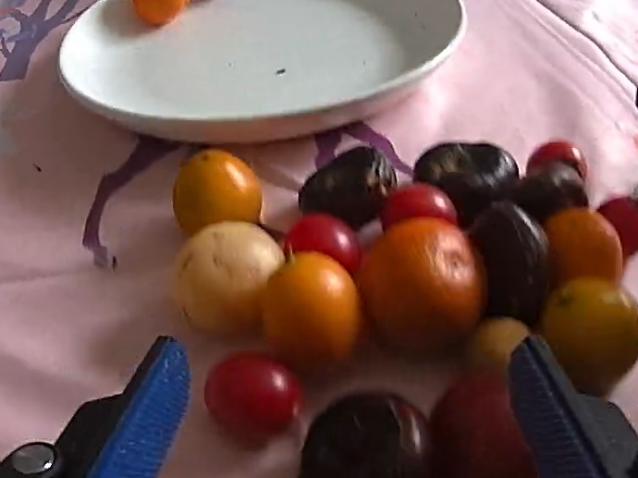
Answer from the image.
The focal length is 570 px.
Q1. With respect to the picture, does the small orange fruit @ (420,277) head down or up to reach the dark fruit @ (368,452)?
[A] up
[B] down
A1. [B]

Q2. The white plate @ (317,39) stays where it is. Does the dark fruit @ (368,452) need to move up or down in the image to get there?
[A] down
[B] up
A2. [B]

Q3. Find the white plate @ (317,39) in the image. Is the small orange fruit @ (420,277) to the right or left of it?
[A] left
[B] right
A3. [B]

